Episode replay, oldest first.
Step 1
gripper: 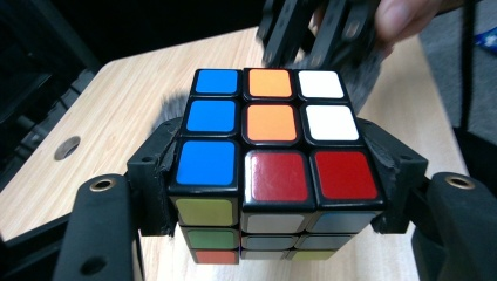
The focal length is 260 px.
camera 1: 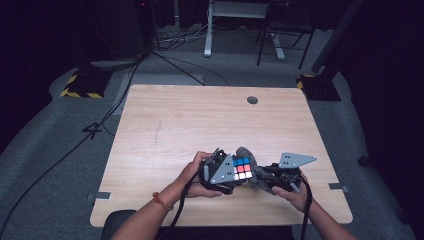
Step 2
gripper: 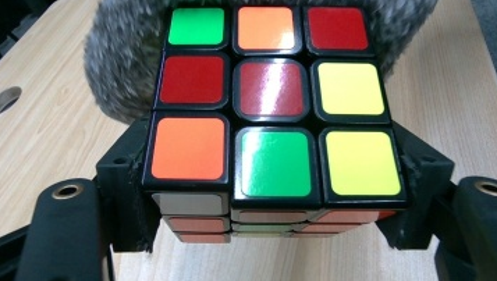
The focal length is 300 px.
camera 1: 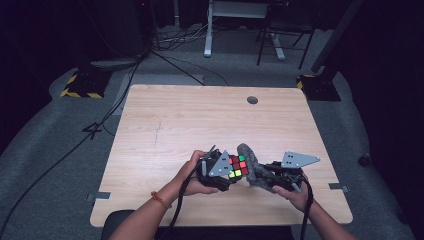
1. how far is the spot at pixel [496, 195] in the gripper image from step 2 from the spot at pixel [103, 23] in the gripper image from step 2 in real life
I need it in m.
0.123
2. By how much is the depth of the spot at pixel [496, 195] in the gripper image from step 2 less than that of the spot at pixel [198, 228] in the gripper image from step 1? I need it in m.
0.021
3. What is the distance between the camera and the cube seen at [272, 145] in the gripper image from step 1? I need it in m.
0.085
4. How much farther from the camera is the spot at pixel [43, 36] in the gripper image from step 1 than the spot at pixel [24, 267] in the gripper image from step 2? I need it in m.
1.677
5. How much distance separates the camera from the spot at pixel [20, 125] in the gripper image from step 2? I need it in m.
0.334
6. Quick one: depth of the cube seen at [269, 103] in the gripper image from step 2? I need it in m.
0.082
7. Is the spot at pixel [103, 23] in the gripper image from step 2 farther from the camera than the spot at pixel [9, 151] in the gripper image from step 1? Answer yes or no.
no
